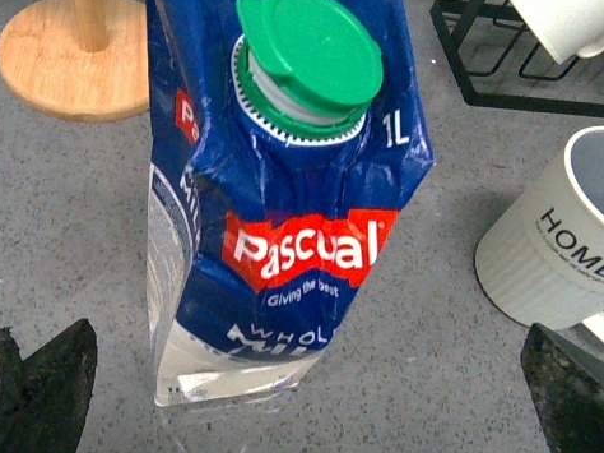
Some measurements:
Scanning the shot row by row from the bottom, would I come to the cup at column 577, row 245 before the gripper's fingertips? No.
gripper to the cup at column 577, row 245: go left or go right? Right.
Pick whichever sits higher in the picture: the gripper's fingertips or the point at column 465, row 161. The point at column 465, row 161 is higher in the picture.
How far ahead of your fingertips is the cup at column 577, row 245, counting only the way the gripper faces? Still 5.3 inches.
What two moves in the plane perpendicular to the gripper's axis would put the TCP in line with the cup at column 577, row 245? Move the gripper 5.8 inches right and 2.2 inches down.
